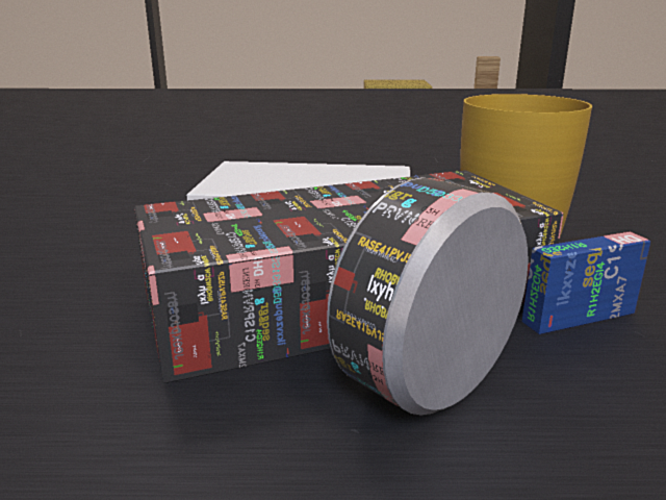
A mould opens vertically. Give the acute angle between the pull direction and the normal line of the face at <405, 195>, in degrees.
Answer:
16
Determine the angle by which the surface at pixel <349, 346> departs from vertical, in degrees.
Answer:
7
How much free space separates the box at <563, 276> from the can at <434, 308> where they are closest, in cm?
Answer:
2.9
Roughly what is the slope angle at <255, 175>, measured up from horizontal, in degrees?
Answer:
0
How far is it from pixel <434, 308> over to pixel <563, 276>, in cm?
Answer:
10.5
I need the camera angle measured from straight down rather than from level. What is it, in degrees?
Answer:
67
